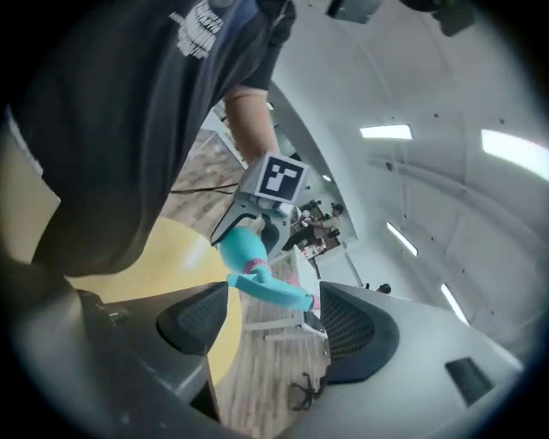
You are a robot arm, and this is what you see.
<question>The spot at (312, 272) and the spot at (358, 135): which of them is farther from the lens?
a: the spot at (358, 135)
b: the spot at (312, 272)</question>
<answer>a</answer>
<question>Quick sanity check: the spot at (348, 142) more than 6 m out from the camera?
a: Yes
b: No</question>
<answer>b</answer>
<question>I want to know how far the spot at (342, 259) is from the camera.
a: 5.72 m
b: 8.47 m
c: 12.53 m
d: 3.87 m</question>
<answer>a</answer>
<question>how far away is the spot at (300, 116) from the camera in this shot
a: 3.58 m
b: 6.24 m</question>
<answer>a</answer>
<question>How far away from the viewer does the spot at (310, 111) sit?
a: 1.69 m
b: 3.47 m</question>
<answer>b</answer>
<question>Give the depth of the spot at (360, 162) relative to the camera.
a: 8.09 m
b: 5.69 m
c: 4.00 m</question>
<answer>c</answer>
